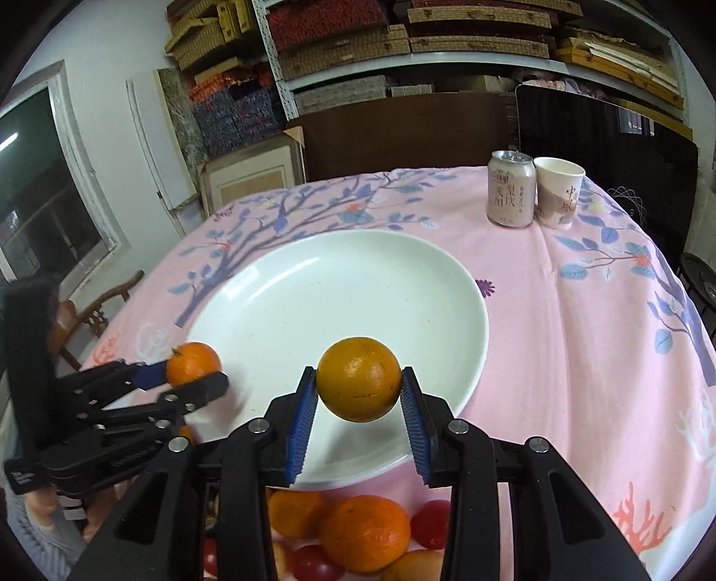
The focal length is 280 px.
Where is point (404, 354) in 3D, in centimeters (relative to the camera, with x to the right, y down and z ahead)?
(3.3, 3.7, 20.3)

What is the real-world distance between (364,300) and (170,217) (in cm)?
140.0

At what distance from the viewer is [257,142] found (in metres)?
1.088

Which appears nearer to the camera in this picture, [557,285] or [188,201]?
[557,285]

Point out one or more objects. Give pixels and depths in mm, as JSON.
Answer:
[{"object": "drink can", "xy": [510, 190], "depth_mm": 271}, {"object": "paper cup", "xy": [560, 192], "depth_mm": 249}, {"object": "plate", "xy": [336, 291], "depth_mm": 272}]

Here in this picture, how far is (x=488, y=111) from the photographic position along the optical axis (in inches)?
29.22

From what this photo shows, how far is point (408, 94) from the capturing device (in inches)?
32.70

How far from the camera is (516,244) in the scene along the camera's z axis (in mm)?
281

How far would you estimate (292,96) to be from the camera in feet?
3.015

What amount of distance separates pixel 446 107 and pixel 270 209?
79.0 cm

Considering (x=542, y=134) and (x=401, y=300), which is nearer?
(x=401, y=300)

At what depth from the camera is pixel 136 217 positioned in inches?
37.28

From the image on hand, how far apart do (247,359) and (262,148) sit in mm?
1176

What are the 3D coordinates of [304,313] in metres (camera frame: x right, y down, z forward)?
(-0.052, 0.007, 0.259)

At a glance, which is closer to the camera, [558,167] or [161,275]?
[558,167]

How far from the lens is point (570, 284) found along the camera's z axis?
21.3cm

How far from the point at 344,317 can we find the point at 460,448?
0.610ft

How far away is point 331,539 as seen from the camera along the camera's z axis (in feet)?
0.315
